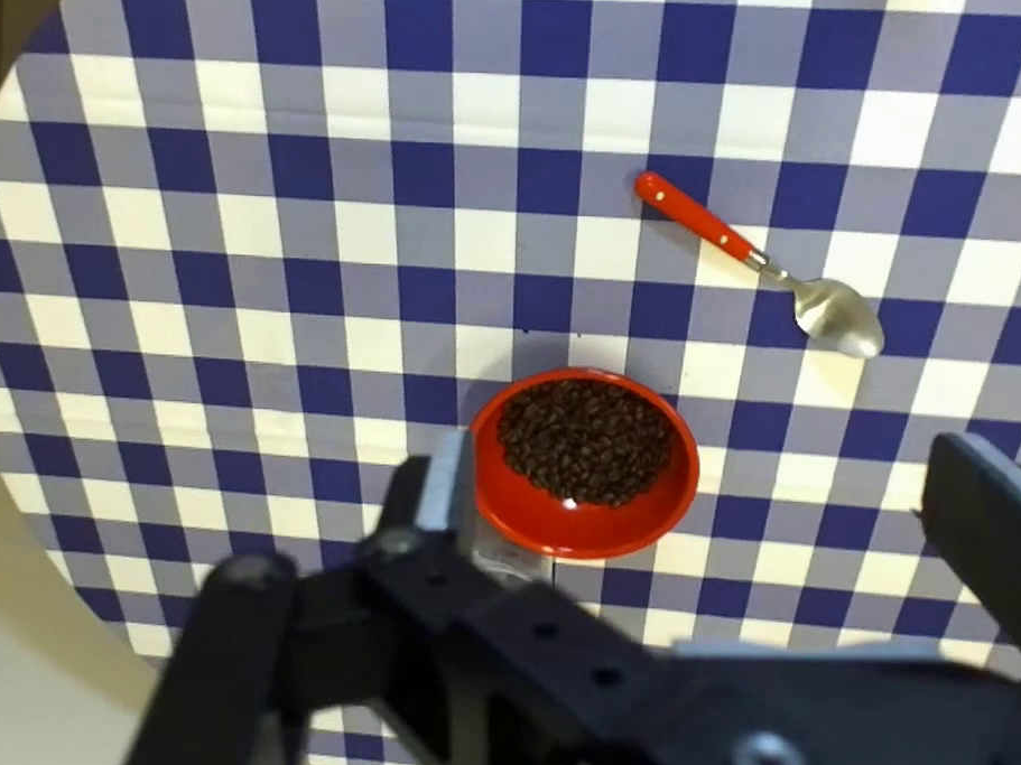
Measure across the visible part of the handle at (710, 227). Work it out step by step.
True size ≈ 10.1 cm
Opposite edges: (636, 178), (764, 263)
Size in pixels = √((764 - 636)² + (263 - 178)²) = 154 px
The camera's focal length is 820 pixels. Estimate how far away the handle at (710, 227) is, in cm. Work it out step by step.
Distance from the camera = focal length × true size / size in pixels = 820 × 10.1 / 154 = 53.8 cm
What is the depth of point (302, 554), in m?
0.719
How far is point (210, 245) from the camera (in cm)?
58.1
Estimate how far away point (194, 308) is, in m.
0.608
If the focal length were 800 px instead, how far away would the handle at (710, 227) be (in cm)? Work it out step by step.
Distance from the camera = focal length × true size / size in pixels = 800 × 10.1 / 154 = 52.5 cm
